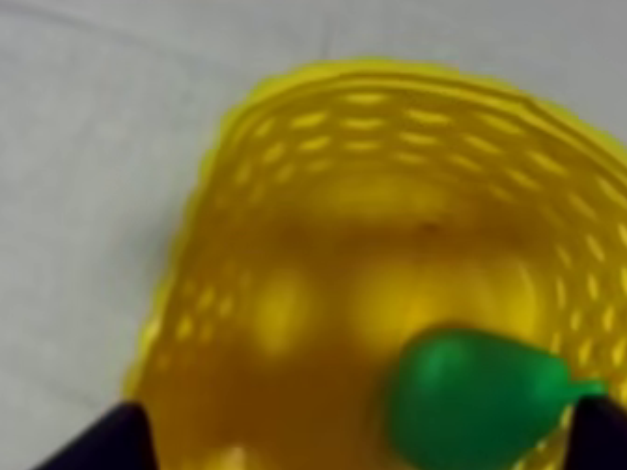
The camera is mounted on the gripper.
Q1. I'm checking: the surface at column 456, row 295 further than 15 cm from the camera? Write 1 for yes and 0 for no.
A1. 1

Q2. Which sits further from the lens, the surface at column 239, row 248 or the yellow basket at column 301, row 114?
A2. The surface at column 239, row 248

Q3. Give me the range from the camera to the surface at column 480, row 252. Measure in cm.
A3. 31.4 cm

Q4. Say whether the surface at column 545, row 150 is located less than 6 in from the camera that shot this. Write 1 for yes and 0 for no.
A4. 0

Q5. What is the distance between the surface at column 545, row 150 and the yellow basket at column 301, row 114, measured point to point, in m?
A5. 0.088 m

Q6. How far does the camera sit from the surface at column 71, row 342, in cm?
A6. 31.1 cm

